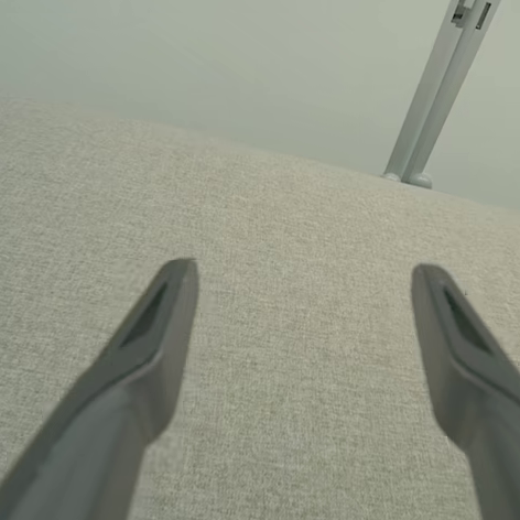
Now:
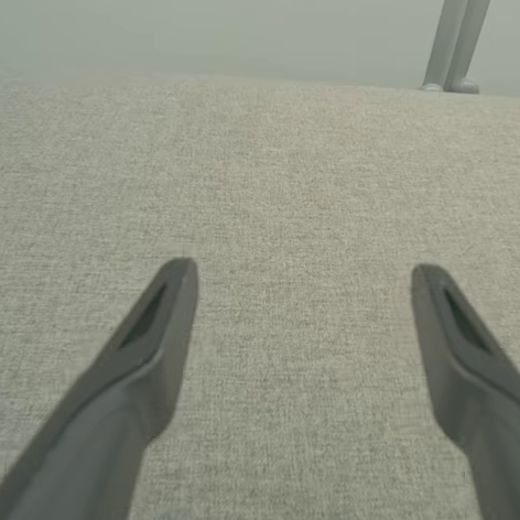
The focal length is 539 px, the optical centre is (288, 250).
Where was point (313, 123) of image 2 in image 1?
[276, 184]
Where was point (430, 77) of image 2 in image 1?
[391, 168]
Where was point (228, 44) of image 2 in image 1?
[220, 110]
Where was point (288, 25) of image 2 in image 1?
[274, 103]
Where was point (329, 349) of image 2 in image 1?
[255, 343]
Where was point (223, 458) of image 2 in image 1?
hidden
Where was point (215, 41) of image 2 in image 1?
[209, 105]
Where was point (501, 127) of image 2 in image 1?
[426, 213]
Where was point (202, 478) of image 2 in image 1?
hidden
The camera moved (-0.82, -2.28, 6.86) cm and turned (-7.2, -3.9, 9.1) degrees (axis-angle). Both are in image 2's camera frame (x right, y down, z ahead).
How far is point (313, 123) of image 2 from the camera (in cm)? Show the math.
Match in image 1: (276, 184)
Lens distortion: small
With the camera's turn undone = (276, 184) rotated by (7.2, 3.9, -9.1) degrees = (297, 114)
Disparity in x = 297 − 313 = -16 px
Pixels from centre = 297 − 288 = 9 px
Depth = (focal length × move right − pixels from centre × move ahead) / disparity = (539 × (-0.82) − 9 × 6.86) / (-16) = (-441.98 − 61.74) / (-16) = -503.72 / (-16) = 31.5 cm
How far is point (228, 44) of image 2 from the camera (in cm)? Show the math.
Match in image 1: (220, 110)
Lens distortion: small
With the camera's turn undone = (220, 110) rotated by (7.2, 3.9, -9.1) degrees = (228, 47)
Disparity in y = 47 − 44 = 3 px, too small to triangulate
Depth ≈ 64.4 cm
